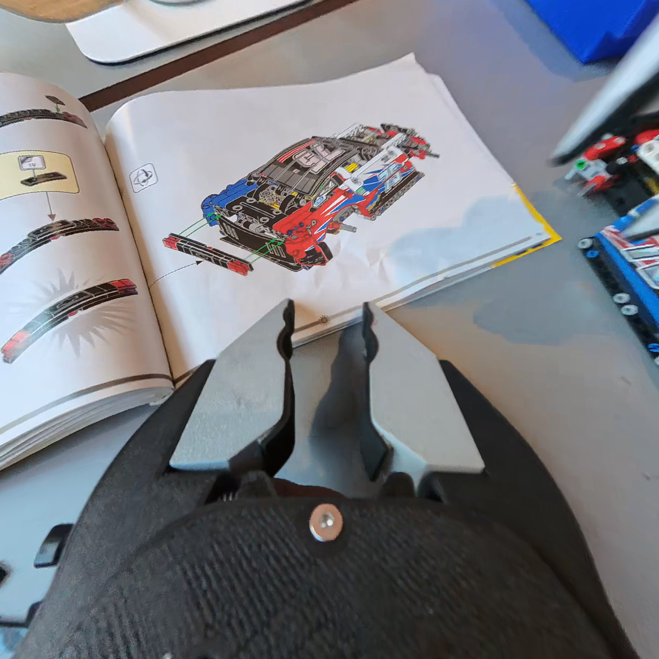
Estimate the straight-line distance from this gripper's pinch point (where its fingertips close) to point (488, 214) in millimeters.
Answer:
134

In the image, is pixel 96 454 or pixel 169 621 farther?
pixel 96 454

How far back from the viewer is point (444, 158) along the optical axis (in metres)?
0.206

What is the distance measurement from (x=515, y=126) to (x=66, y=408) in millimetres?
334

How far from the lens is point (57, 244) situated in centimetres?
12.4

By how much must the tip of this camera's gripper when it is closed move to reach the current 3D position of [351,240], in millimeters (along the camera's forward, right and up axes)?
(21, 14, 41)

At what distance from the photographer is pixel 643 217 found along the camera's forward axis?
96 millimetres

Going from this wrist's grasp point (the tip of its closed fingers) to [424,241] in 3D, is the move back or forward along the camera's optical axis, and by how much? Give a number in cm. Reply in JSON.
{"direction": "forward", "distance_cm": 3.0}

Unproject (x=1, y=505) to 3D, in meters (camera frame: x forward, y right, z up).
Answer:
(0.132, -0.156, -0.084)

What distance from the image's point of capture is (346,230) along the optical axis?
176mm

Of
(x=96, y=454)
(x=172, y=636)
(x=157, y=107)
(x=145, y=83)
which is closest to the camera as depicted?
(x=172, y=636)

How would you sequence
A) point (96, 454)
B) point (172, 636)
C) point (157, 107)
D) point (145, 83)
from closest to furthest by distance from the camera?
1. point (172, 636)
2. point (96, 454)
3. point (157, 107)
4. point (145, 83)

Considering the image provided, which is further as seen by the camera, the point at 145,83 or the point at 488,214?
the point at 145,83

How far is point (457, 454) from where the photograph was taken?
65 mm

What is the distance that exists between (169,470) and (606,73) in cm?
42.0

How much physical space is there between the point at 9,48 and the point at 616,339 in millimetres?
516

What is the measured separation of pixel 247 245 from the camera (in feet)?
0.536

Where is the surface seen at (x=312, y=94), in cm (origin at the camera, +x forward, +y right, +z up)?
(21.9, -1.3, 18.6)

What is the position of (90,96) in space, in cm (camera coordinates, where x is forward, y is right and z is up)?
(22.2, -19.2, 18.7)

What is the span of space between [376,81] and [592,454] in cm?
30.0

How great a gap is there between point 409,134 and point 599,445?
23.7 centimetres

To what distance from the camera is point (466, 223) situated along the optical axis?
18.9 cm

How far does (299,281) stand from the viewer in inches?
6.37

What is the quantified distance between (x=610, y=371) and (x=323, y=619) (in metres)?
0.204

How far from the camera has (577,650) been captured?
0.123ft

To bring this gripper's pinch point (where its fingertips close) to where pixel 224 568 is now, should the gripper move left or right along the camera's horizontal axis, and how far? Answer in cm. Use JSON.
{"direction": "left", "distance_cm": 1.7}

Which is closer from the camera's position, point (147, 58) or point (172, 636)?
point (172, 636)
